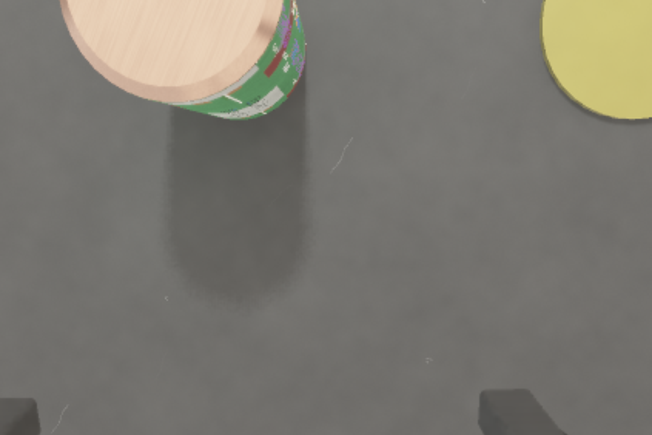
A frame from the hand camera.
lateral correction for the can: 2.3 centimetres left
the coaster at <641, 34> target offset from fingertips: 16.5 centimetres right; 8.8 centimetres up; 17.9 centimetres forward
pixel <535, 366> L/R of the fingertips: right
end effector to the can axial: 7.1 centimetres
